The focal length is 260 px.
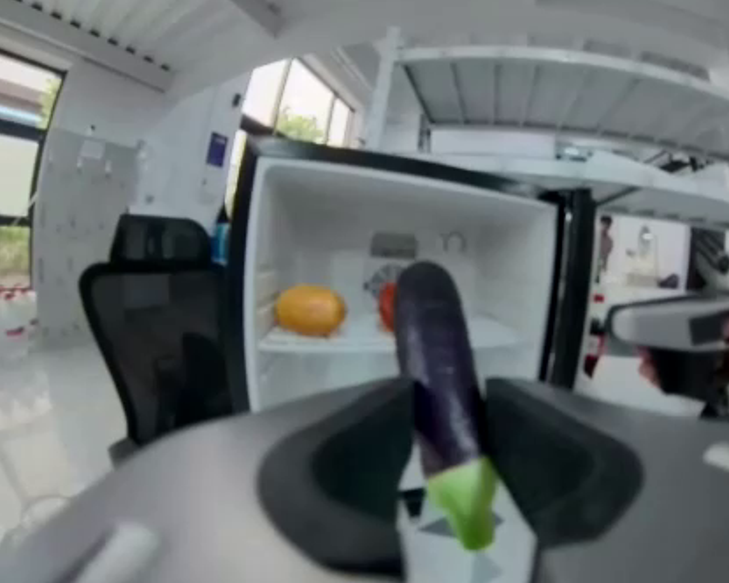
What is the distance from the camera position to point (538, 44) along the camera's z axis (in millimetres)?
1750

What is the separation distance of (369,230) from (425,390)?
1.330 ft

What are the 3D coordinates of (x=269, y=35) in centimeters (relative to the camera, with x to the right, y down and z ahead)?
(-92.3, -195.4, 159.9)

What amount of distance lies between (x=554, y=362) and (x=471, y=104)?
3.972 ft

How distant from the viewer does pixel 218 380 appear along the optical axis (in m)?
0.979

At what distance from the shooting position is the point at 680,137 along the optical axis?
554mm

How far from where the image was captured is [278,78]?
12.648 feet

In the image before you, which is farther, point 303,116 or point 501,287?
point 303,116

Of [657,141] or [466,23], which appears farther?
[466,23]

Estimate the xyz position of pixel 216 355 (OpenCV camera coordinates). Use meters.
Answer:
(-0.526, 0.232, 0.948)

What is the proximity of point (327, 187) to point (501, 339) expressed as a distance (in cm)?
30.9

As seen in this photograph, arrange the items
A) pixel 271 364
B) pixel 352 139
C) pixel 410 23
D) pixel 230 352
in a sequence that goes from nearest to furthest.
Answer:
pixel 230 352 → pixel 271 364 → pixel 410 23 → pixel 352 139

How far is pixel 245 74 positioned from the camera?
3217 mm

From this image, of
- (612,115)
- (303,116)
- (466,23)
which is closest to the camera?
(612,115)

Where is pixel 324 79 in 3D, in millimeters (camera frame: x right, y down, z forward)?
(-1087, -4202, 4535)

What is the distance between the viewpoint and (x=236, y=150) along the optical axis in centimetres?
365.2

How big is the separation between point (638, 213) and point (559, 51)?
0.952m

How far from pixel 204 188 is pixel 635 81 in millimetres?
4266

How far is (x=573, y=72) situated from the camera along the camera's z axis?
54.0 cm

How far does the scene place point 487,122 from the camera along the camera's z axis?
1.113 metres

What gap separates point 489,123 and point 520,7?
0.880 meters

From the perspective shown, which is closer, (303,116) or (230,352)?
(230,352)

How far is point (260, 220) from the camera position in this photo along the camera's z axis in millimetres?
281
